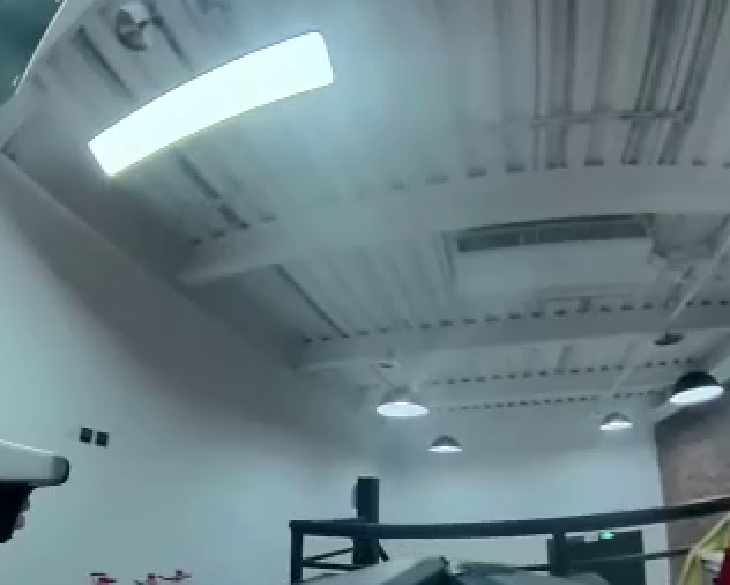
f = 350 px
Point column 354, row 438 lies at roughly 545 centimetres from the camera.
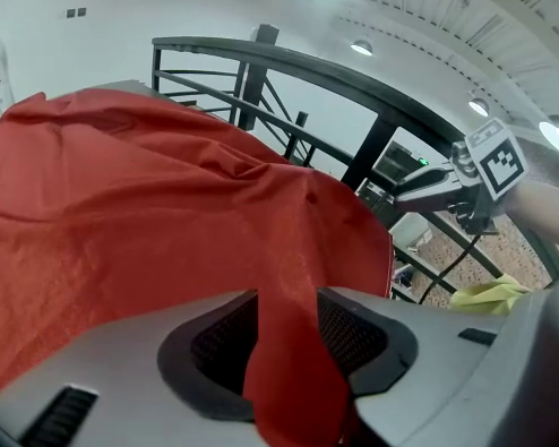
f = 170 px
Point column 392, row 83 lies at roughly 310 centimetres from the camera.
